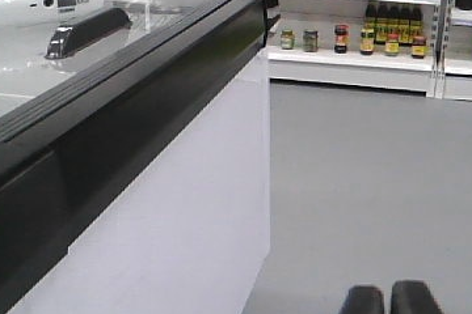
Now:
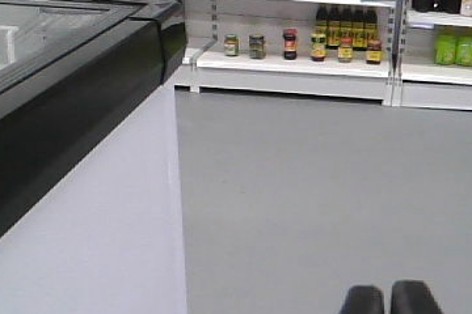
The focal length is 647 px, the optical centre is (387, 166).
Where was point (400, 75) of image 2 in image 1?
[443, 69]
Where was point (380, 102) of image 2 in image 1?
[424, 94]
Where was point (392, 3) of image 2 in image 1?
[437, 1]
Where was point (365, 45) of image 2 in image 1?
[410, 40]
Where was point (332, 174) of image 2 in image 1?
[379, 156]
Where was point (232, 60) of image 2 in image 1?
[288, 53]
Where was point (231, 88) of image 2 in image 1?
[286, 79]
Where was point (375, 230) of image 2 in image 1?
[419, 204]
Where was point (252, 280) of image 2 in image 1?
[310, 240]
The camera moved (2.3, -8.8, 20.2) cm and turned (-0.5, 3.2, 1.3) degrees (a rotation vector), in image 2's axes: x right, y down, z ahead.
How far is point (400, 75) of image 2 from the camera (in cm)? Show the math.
Same point in image 1: (443, 69)
Lens distortion: small
With the camera's turn undone = (443, 69) rotated by (0.5, -3.2, -1.3) degrees = (405, 63)
Parallax in y = 63 - 75 = -12 px
Pixels from centre = 63 - 166 = -103 px
Depth = (focal length × move down - pixels from centre × move ahead) / parallax = (647 × (-8.8) - (-103) × 20.2) / (-12) = (-5693.6 - (-2080.6)) / (-12) = -3613 / (-12) = 301.1 cm
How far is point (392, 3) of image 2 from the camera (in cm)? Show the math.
Same point in image 1: (437, 1)
Lens distortion: small
With the camera's turn undone = (437, 1) rotated by (0.5, -3.2, -1.3) degrees = (397, -5)
Parallax in y = -5 - 3 = -8 px, too small to triangulate
Depth ≈ 296.6 cm
